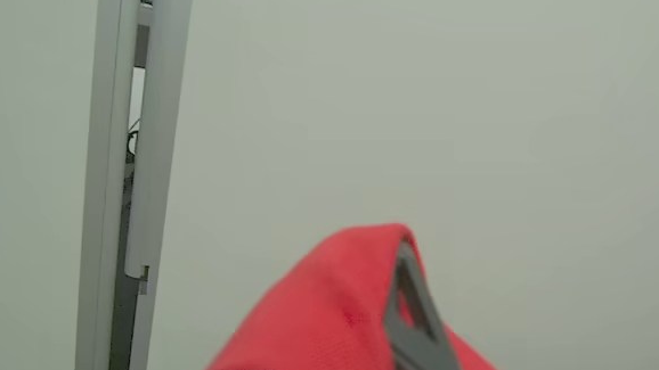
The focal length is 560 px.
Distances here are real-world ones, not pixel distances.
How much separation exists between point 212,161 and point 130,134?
80mm

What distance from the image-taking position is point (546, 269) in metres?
0.767

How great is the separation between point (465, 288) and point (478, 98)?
25.6 cm

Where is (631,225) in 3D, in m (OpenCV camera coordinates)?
(0.448, 0.060, 0.793)

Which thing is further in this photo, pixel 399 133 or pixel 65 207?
pixel 399 133

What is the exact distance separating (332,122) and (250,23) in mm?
128

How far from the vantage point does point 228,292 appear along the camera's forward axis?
2.070 feet

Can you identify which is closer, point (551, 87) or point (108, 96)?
point (108, 96)

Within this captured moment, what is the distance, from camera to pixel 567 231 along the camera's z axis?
2.483ft

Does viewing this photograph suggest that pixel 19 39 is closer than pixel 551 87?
Yes

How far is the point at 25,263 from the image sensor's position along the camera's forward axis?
56.0cm

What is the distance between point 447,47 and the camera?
0.617 m

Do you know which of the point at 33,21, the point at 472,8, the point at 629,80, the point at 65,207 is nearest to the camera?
the point at 33,21

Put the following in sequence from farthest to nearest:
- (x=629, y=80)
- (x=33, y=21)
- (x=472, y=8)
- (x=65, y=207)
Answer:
1. (x=629, y=80)
2. (x=472, y=8)
3. (x=65, y=207)
4. (x=33, y=21)

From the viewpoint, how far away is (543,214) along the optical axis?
733 millimetres

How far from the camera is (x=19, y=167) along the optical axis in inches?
21.01

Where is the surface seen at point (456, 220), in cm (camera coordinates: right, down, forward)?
(15.9, 4.5, 69.4)

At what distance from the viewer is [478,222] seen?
70.5cm

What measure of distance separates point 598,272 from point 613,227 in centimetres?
7.4

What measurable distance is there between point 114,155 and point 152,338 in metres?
0.208

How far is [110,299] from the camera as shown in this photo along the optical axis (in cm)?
59.5

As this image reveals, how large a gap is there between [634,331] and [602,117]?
40.3cm

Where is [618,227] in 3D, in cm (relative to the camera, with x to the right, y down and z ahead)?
(42.5, 6.1, 78.7)
